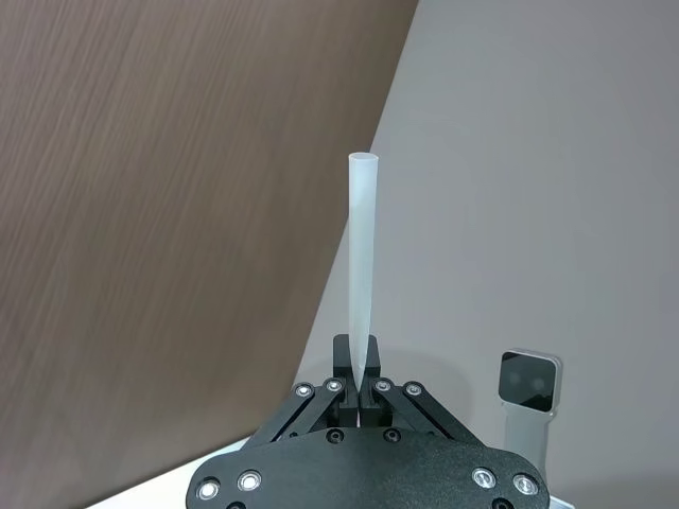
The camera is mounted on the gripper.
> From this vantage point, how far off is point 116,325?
42.3 centimeters
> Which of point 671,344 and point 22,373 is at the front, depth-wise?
point 22,373
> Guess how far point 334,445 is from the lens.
13.7 centimeters
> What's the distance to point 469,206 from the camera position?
77.2 centimeters
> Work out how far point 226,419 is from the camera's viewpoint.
67.2 centimeters
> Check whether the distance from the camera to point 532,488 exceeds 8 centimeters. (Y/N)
Y
